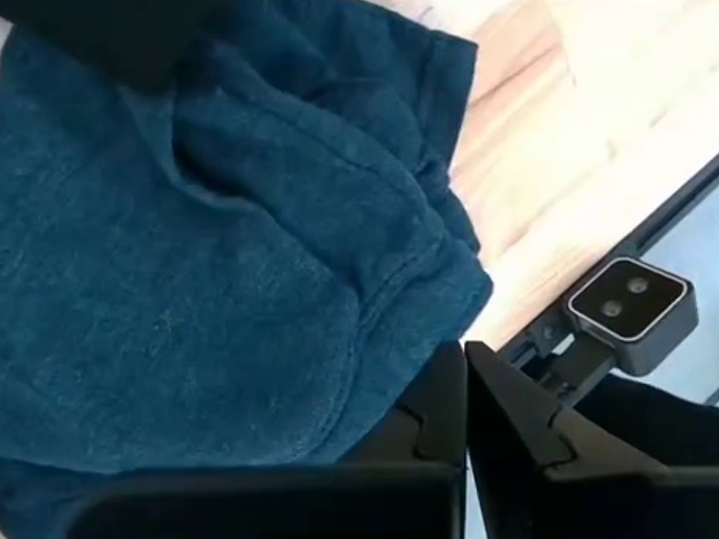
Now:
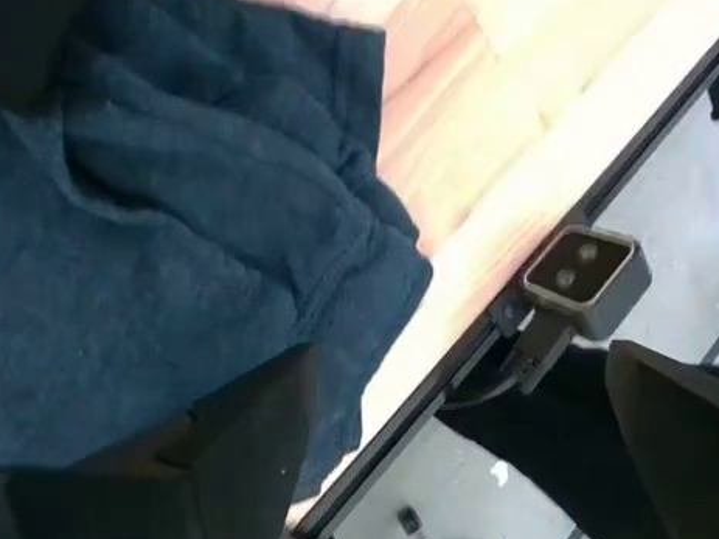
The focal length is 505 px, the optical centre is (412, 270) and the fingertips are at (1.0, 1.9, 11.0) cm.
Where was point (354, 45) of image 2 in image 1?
[447, 56]
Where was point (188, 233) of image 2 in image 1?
[273, 224]
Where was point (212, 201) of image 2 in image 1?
[299, 196]
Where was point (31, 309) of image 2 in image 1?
[116, 279]
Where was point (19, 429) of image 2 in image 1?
[91, 391]
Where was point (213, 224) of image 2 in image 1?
[295, 217]
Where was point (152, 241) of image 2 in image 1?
[234, 227]
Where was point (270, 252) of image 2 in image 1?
[342, 250]
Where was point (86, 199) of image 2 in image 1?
[184, 180]
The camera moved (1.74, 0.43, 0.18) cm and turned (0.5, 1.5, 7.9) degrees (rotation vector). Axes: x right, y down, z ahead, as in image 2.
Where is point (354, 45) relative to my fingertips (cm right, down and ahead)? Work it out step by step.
Same point in image 1: (447, 56)
Lens distortion: small
Without the rotation = (447, 56) rotated by (-0.5, -1.5, -7.9) degrees = (404, 59)
Disparity in x = 404 − 354 = 50 px
Pixels from centre = 404 − 412 = -8 px
Depth = (focal length × move right − pixels from centre × move ahead) ÷ disparity = (505 × 1.74 − (-8) × 0.18) ÷ 50 = (878.7 − (-1.44)) ÷ 50 = 880.14 ÷ 50 = 17.6 cm
Right of the camera = (x − centre x) × depth ÷ focal length = (354 − 412) × 17.6 ÷ 505 = -2.0 cm
Down from the camera = (y − centre y) × depth ÷ focal length = (45 − 270) × 17.6 ÷ 505 = -7.8 cm
Offset = (right, down, depth) − fingertips = (-2.0, -7.8, 17.6) − (1.0, 1.9, 11.0) = (-3.0, -9.7, 6.6) cm
Between the fingers? no
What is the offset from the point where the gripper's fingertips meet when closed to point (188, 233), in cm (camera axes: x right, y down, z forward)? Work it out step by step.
Same point in image 1: (273, 224)
Lens distortion: small
Without the rotation = (273, 224) rotated by (-0.5, -1.5, -7.9) degrees = (254, 249)
Disparity in x = 254 − 188 = 66 px
Pixels from centre = 254 − 412 = -158 px
Depth = (focal length × move right − pixels from centre × move ahead) ÷ disparity = (505 × 1.74 − (-158) × 0.18) ÷ 66 = (878.7 − (-28.44)) ÷ 66 = 907.14 ÷ 66 = 13.7 cm
Right of the camera = (x − centre x) × depth ÷ focal length = (188 − 412) × 13.7 ÷ 505 = -6.1 cm
Down from the camera = (y − centre y) × depth ÷ focal length = (233 − 270) × 13.7 ÷ 505 = -1.0 cm
Offset = (right, down, depth) − fingertips = (-6.1, -1.0, 13.7) − (1.0, 1.9, 11.0) = (-7.1, -2.9, 2.7) cm
Between the fingers? no
